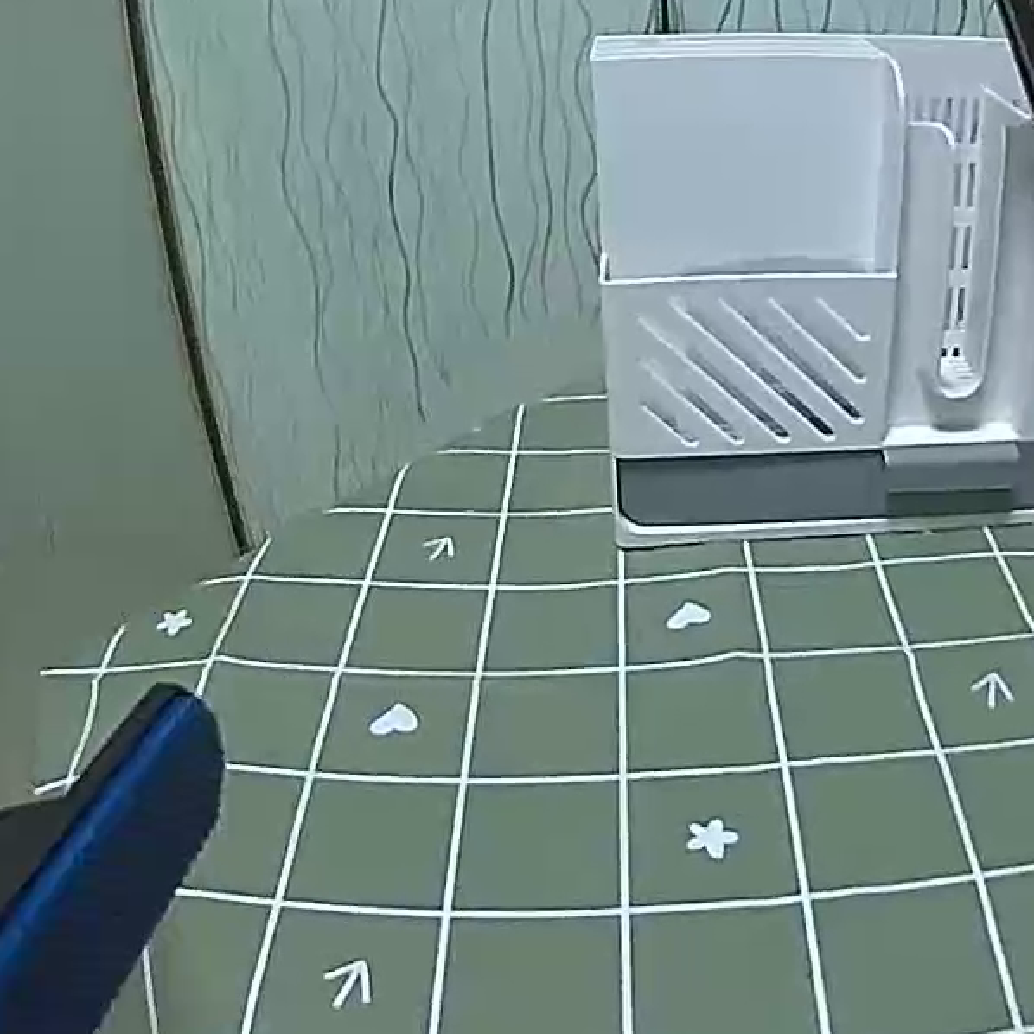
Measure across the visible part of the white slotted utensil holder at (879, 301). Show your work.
True span ≈ 19.2 cm
Edge pixels: (914, 38), (932, 513)
Apparent span = sqrt((932 - 914)^2 + (513 - 38)^2) = 475 px
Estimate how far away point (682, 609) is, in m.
0.378
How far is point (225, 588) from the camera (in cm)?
38.8
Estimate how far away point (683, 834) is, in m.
0.288
